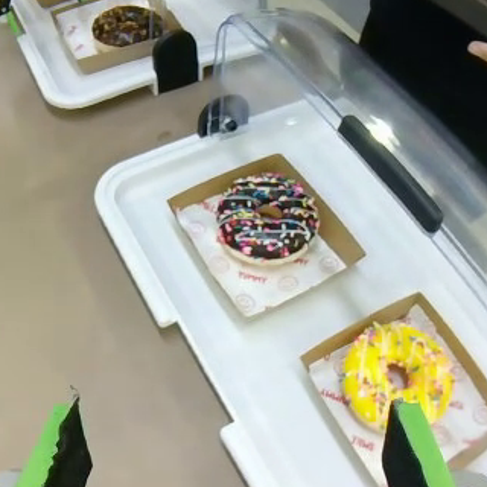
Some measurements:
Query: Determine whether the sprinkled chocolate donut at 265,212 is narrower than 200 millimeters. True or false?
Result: true
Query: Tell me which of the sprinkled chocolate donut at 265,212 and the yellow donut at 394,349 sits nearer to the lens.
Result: The yellow donut is the nearer one.
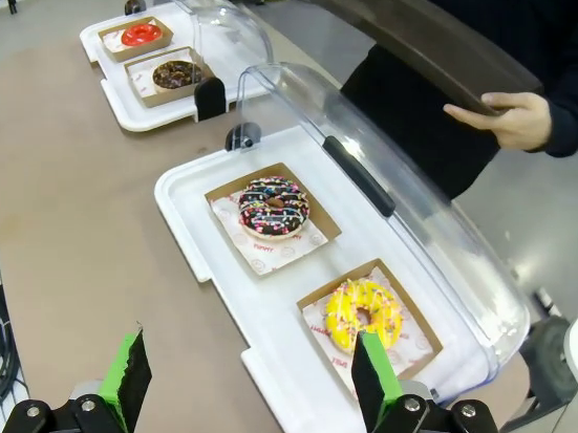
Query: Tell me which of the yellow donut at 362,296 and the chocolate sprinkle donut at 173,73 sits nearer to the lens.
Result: The yellow donut is the nearer one.
